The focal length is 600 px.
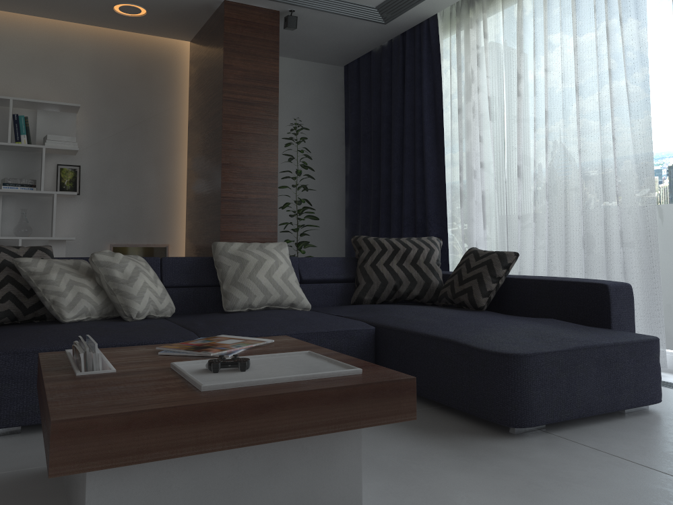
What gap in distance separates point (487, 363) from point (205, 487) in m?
1.21

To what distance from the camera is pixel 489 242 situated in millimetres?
4295

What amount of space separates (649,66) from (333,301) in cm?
228

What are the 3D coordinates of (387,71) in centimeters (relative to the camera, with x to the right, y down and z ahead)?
(46, -166, 533)

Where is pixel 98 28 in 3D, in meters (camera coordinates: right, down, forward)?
(-2.09, -1.96, 5.05)

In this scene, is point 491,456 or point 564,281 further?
point 564,281

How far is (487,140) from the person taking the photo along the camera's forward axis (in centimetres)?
432

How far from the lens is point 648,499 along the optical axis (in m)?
1.62

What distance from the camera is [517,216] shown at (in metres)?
4.11

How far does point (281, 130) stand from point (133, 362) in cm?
434

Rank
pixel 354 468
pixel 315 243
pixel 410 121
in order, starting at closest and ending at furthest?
pixel 354 468
pixel 410 121
pixel 315 243

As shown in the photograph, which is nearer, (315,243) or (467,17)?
(467,17)

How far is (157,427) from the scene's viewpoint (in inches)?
46.8

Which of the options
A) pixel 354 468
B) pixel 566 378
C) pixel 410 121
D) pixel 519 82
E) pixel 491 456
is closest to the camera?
pixel 354 468

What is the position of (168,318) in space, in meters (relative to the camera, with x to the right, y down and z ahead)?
(-0.85, 0.33, 3.06)

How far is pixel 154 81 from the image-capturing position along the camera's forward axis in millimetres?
5277

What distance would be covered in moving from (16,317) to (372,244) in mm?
2015

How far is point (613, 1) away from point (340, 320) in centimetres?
242

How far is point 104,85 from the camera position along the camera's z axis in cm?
508

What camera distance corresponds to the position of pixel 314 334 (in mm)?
2658

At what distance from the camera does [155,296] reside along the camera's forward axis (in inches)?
116

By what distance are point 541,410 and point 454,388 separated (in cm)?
34
